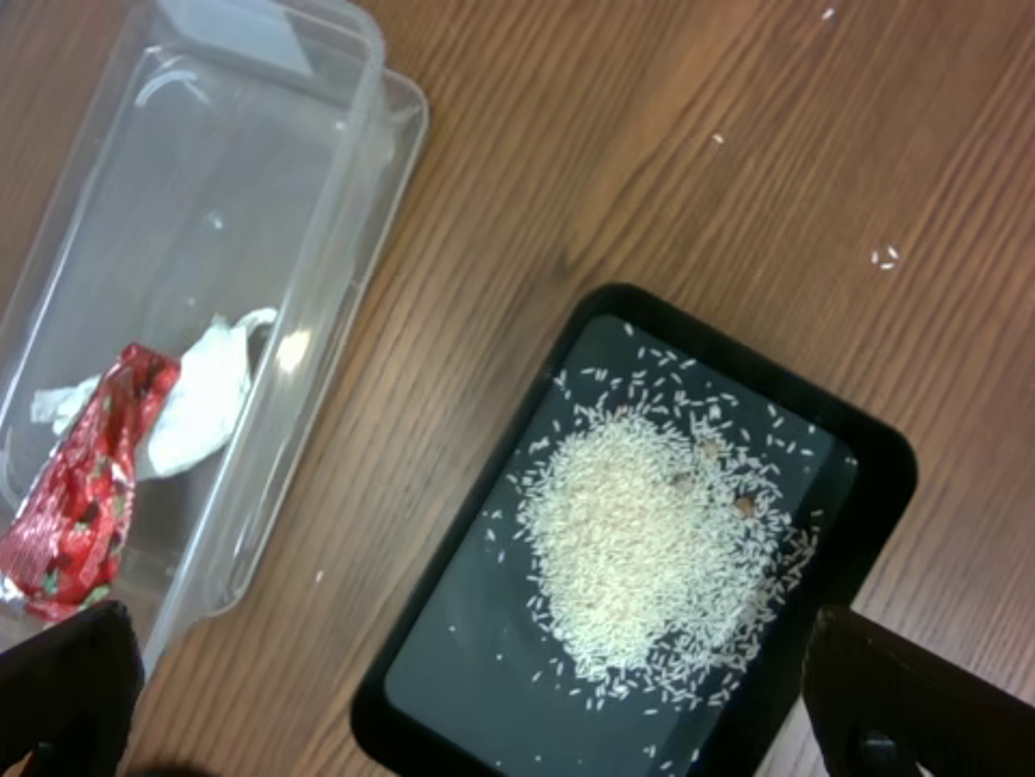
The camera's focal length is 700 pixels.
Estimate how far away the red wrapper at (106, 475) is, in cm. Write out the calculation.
Actual size ≈ 13.4 cm
Edges: (26, 612), (175, 360)
Size in pixels = sqrt((175 - 26)^2 + (612 - 360)^2) = 293 px
Distance = focal length * actual size / size in pixels = 700 * 13.4 / 293 = 32.0 cm
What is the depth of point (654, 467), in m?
0.379
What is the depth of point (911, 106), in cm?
38.0
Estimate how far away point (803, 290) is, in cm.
38.0
